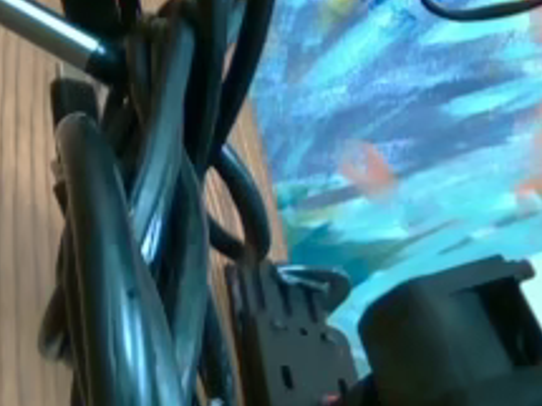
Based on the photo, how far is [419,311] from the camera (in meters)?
0.349

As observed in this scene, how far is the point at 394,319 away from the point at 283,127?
687 mm

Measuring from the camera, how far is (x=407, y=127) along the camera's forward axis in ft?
3.500

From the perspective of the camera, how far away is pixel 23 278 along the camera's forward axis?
434mm

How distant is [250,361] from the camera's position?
1.550 ft

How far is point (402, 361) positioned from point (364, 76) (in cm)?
68.4

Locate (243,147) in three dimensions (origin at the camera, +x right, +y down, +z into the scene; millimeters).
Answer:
(-24, -44, 646)

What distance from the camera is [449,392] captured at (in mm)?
330

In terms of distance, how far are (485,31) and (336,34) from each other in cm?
17.9

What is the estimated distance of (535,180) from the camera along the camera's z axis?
1.182m

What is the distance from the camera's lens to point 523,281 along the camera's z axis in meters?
0.358

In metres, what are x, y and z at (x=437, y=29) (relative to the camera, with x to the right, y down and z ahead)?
(0.187, -0.200, 0.962)

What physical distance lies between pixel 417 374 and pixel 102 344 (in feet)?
0.897

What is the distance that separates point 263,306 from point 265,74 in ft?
1.658

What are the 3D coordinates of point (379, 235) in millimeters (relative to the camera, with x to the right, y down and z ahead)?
(151, 46, 1207)

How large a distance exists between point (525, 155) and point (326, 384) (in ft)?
2.449

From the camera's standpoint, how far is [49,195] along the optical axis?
0.487 meters

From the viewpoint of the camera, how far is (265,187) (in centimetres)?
64.0
